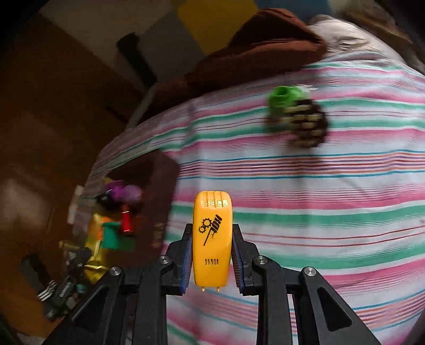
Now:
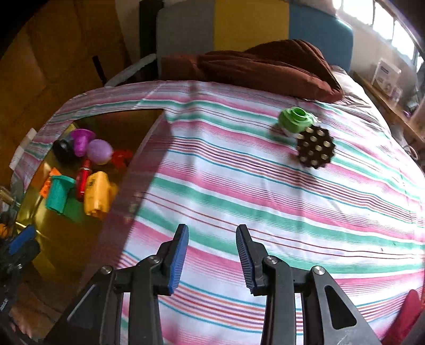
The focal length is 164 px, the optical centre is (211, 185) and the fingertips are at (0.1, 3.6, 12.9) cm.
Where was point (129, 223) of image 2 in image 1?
[159, 247]
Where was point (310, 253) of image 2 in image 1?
[321, 248]
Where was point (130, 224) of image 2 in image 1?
[160, 248]
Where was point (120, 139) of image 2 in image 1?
[145, 180]
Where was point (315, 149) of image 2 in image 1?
[304, 127]
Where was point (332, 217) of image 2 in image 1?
[346, 198]
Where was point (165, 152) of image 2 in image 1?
[176, 181]
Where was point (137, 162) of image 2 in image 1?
[156, 197]
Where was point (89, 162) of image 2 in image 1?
[126, 205]
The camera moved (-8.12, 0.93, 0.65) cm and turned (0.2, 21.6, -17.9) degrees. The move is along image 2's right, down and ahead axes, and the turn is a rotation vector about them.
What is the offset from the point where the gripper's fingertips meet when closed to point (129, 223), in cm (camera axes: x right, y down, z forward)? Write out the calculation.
In image 1: (159, 247)
Lens distortion: large, but it has little effect on this depth
Corrected for the turn = (159, 247) rotated by (-0.2, -21.6, 17.9) degrees = (55, 229)
Shift in x = 55 - 129 = -74 px
Pixels from centre = 55 - 211 = -156 px
Depth = (focal length × move right - pixels from centre × move ahead) / shift = (164 × (-8.12) - (-156) × 0.65) / (-74) = (-1331.68 - (-101.4)) / (-74) = -1230.28 / (-74) = 16.6 cm
Right of the camera ≈ -9.3 cm
Down from the camera ≈ 4.3 cm
From the fingertips = (right, down, depth) - fingertips = (-9.3, 4.3, 16.6) - (0.1, 3.6, 12.9) = (-9.4, 0.7, 3.7) cm
Between the fingers? no
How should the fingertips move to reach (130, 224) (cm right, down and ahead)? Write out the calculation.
In image 1: (160, 248)
Lens distortion: large, but it has little effect on this depth
Corrected for the turn = (160, 248) rotated by (-0.2, -21.6, 17.9) degrees = (56, 230)
Shift in x = 56 - 130 = -74 px
Pixels from centre = 56 - 211 = -155 px
Depth = (focal length × move right - pixels from centre × move ahead) / shift = (164 × (-8.12) - (-155) × 0.65) / (-74) = (-1331.68 - (-100.75)) / (-74) = -1230.93 / (-74) = 16.6 cm
Right of the camera ≈ -9.2 cm
Down from the camera ≈ 4.5 cm
From the fingertips = (right, down, depth) - fingertips = (-9.2, 4.5, 16.6) - (0.1, 3.6, 12.9) = (-9.3, 0.9, 3.7) cm
Between the fingers? no
